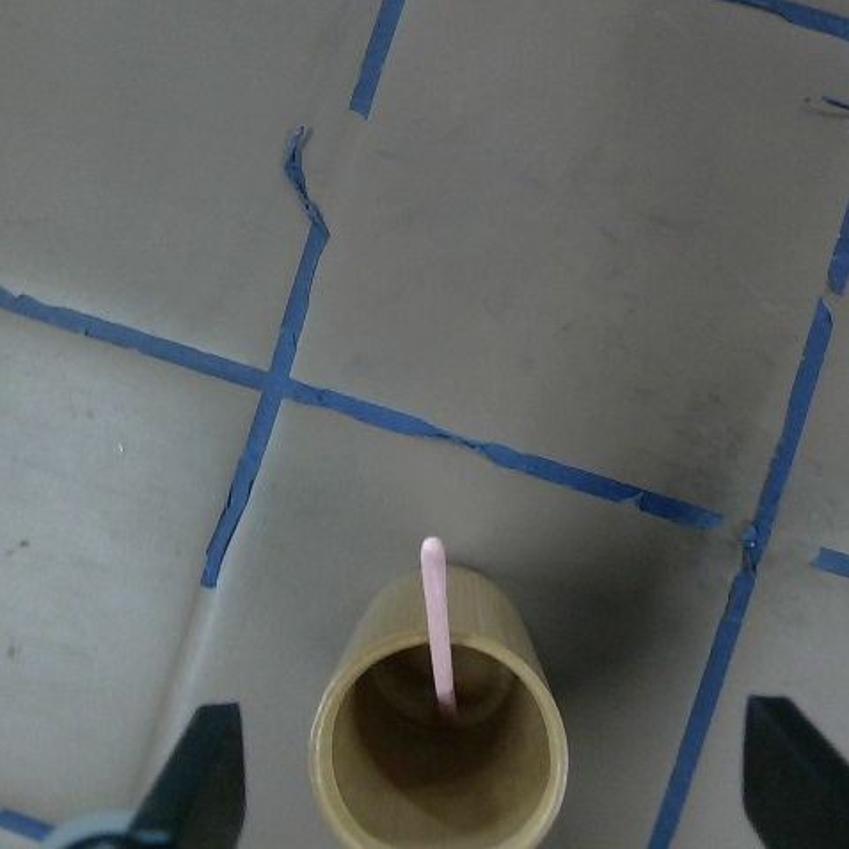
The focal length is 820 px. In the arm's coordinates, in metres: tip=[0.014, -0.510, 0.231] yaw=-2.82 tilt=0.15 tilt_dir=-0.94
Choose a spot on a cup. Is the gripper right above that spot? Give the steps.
Cup: at (402, 777)
Where the gripper would land: (480, 590)
Gap right in the image ~ -0.032 m
Gap up in the image ~ -0.071 m
Image right, in the arm's axes = (cos(yaw), sin(yaw)) = (cos(-2.82), sin(-2.82)) = (-0.949, -0.316)
Image up, in the arm's axes = (-sin(yaw), cos(yaw)) = (0.316, -0.949)
Move = gap right * image right + gap up * image up = -0.032 * (-0.949, -0.316) + (-0.071) * (0.316, -0.949) = (0.008, 0.077) m
Goal = tip + move = (0.014, -0.510) + (0.008, 0.077) = (0.022, -0.433) m
Distance to move = sqrt(0.008**2 + 0.077**2) = 0.077 m
Lined up (within 0.02 m)? 0.077 >= 0.02, so no
